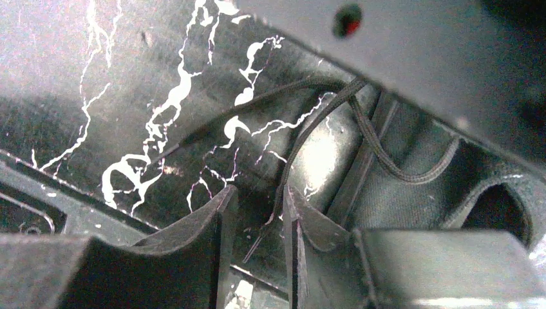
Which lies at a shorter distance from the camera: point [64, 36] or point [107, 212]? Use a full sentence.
In the comparison between point [64, 36] and point [107, 212], the closer to the camera is point [64, 36].

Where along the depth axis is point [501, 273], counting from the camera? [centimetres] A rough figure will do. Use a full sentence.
From the viewpoint of this photo, point [501, 273] is 3 cm away.

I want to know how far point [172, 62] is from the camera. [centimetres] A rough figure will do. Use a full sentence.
From the viewpoint of this photo, point [172, 62] is 15 cm away.

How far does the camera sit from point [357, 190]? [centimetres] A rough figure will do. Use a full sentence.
The z-distance from the camera to point [357, 190] is 16 cm.

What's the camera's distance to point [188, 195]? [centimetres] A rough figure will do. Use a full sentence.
Point [188, 195] has a depth from the camera of 16 cm.

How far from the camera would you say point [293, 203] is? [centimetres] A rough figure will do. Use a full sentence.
Measured from the camera, point [293, 203] is 11 cm away.

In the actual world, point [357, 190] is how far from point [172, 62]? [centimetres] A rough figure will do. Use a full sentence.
The Euclidean distance from point [357, 190] to point [172, 62] measures 12 cm.

